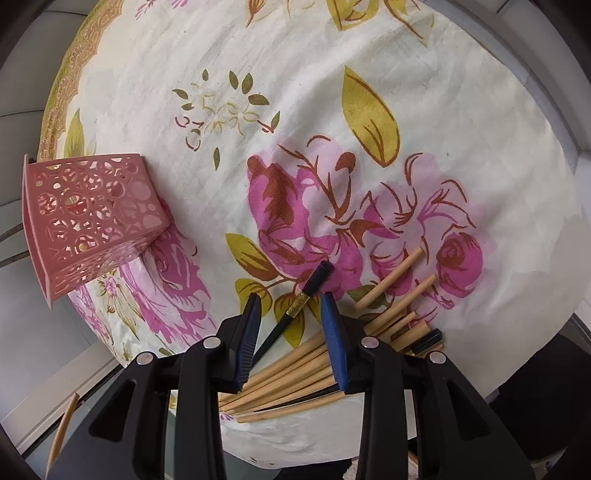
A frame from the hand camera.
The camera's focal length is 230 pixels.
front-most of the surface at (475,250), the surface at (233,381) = surface at (233,381)
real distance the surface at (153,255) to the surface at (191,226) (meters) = 0.056
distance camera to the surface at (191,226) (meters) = 0.143
